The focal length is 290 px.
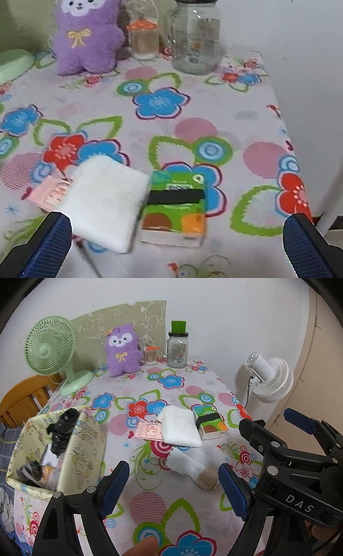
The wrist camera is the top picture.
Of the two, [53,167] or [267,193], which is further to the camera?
[53,167]

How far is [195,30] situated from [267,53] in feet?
0.767

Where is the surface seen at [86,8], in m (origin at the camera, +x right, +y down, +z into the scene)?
(-0.158, -0.240, 0.482)

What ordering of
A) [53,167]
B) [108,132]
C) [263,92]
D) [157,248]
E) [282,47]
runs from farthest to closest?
[282,47], [263,92], [108,132], [53,167], [157,248]

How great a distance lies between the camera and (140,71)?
1.704 ft

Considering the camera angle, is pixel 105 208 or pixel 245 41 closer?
pixel 105 208

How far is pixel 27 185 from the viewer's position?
0.303 meters

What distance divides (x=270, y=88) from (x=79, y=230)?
373 millimetres

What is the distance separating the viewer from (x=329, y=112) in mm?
679

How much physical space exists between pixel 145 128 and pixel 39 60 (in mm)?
387

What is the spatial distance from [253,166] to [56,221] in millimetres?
257

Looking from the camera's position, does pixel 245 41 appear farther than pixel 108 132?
Yes

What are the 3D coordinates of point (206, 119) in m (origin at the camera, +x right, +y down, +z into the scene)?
(0.047, -0.026, 0.392)

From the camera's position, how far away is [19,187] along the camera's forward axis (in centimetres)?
30.1

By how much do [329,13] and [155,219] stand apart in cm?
57.3

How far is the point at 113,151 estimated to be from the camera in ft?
1.141

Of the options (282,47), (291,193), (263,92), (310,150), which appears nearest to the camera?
(291,193)

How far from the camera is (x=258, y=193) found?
289 millimetres

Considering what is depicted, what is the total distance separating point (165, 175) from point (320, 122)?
22.97 inches

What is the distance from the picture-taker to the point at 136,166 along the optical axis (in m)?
0.325

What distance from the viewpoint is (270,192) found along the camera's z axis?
0.288 m

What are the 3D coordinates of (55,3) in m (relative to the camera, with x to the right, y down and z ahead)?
(-0.265, -0.306, 0.574)

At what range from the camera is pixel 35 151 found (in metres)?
0.351
